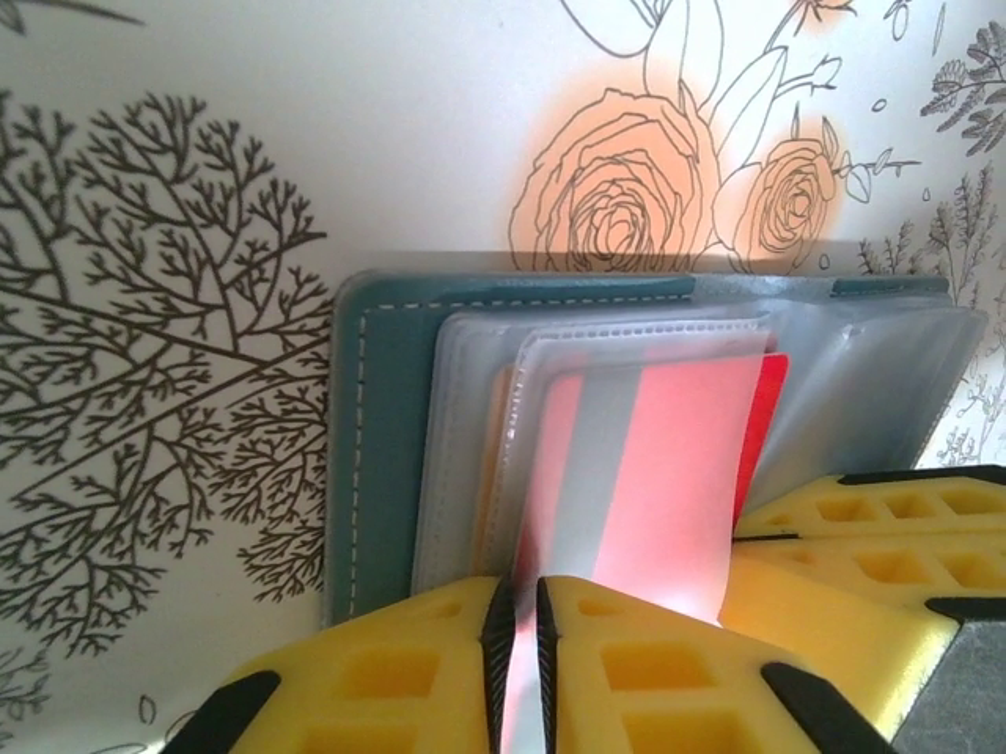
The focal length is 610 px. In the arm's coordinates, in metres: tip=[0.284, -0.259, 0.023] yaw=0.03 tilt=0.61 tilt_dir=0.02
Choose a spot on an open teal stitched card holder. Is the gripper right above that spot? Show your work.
Open teal stitched card holder: pixel (378, 456)
Going straight down, the gripper lands at: (520, 601)
Error right in the picture ≈ -0.016 m
Error up in the picture ≈ 0.029 m
Picture right, in the arm's axes = (cos(yaw), sin(yaw)) = (cos(0.03), sin(0.03)) = (1.000, 0.030)
Picture up, in the arm's axes = (-sin(yaw), cos(yaw)) = (-0.030, 1.000)
Move = error right × picture right + error up × picture up = -0.016 × (1.000, 0.030) + 0.029 × (-0.030, 1.000) = (-0.017, 0.029) m
New position = tip + move = (0.284, -0.259) + (-0.017, 0.029) = (0.267, -0.230) m
Distance to move = √((-0.017)² + 0.029²) = 0.034 m
Lined up (within 0.02 m)? 0.034 ≥ 0.02, so no
